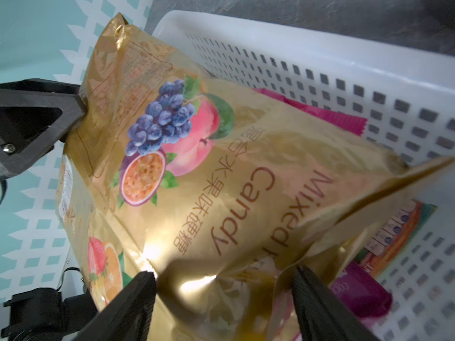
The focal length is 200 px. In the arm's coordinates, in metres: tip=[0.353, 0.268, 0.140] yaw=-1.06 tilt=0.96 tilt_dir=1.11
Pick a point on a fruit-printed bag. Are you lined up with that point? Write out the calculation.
Fruit-printed bag: pixel (220, 186)
Where the gripper would land if lowered straight down: (224, 286)
Error right in the picture: about 0.005 m (measured parallel to the ground, though from here the point appears left of the landing spot)
Error up in the picture: about 0.043 m
Picture right, in the arm's axes = (cos(yaw), sin(yaw)) = (cos(-1.06), sin(-1.06)) = (0.489, -0.872)
Picture up, in the arm's axes = (-sin(yaw), cos(yaw)) = (0.872, 0.489)
Move = error right * picture right + error up * picture up = 0.005 * (0.489, -0.872) + 0.043 * (0.872, 0.489) = (0.040, 0.017) m
New position = tip + move = (0.353, 0.268) + (0.040, 0.017) = (0.393, 0.285) m
Length of the move = sqrt(0.040^2 + 0.017^2) = 0.043 m
Lined up (within 0.02 m)? 0.043 >= 0.02, so no
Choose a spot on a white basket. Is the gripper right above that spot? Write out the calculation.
White basket: pixel (434, 101)
Where the gripper would land if lowered straight down: (224, 286)
Error right in the picture: about 0.089 m
Error up in the picture: about 0.074 m
Picture right, in the arm's axes = (cos(yaw), sin(yaw)) = (cos(-1.06), sin(-1.06)) = (0.489, -0.872)
Picture up, in the arm's axes = (-sin(yaw), cos(yaw)) = (0.872, 0.489)
Move = error right * picture right + error up * picture up = 0.089 * (0.489, -0.872) + 0.074 * (0.872, 0.489) = (0.108, -0.041) m
New position = tip + move = (0.353, 0.268) + (0.108, -0.041) = (0.461, 0.227) m
Length of the move = sqrt(0.108^2 + (-0.041)^2) = 0.116 m
Lined up (within 0.02 m)? 0.116 >= 0.02, so no
